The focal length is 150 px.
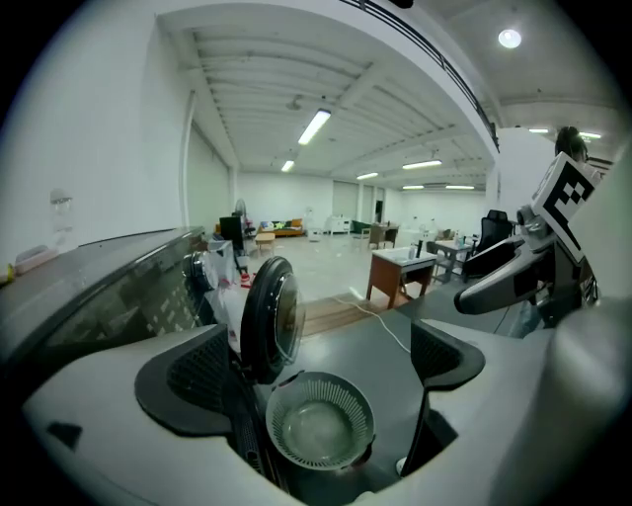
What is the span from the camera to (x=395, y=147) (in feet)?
9.311

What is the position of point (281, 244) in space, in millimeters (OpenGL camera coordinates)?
(-1189, 246, -4622)

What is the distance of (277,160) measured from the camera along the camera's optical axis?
4.223m

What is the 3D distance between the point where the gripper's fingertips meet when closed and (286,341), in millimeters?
421

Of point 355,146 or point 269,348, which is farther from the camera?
point 355,146

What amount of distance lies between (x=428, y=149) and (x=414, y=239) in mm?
2904

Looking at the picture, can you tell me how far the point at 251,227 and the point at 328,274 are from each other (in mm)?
3854

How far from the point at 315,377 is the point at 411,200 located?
6607mm

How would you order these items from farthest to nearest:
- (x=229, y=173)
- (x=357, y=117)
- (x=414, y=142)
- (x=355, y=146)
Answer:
(x=229, y=173) → (x=355, y=146) → (x=414, y=142) → (x=357, y=117)

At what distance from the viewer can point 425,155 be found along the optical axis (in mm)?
2961

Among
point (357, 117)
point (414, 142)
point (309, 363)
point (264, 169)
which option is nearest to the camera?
point (309, 363)

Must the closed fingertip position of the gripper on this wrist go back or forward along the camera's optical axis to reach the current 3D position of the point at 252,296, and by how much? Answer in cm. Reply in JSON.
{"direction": "forward", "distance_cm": 24.5}

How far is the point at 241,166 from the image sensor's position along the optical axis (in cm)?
453.4

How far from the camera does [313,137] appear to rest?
2.876 meters

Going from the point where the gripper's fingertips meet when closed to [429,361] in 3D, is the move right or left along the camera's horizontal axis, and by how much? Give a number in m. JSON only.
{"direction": "right", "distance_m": 0.064}

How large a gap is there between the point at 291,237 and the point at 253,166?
293.8 centimetres

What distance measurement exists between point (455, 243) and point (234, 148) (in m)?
5.152

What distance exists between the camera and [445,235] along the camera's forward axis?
456.6cm

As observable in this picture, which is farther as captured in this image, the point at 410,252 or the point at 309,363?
the point at 410,252

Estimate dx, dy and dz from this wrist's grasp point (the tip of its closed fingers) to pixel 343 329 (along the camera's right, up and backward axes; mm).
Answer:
(166, -523, -929)

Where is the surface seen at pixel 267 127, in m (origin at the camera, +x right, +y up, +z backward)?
(-1.051, 2.488, -2.397)

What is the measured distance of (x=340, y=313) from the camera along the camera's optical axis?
1.375 meters

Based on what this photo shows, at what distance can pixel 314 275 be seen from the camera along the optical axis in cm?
260.9

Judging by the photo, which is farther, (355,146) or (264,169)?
(264,169)

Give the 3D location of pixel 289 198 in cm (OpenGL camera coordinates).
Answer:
(-113.4, 205.9, -543.3)

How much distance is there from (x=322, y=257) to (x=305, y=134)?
8.440ft

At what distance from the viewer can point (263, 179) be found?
495.1 centimetres
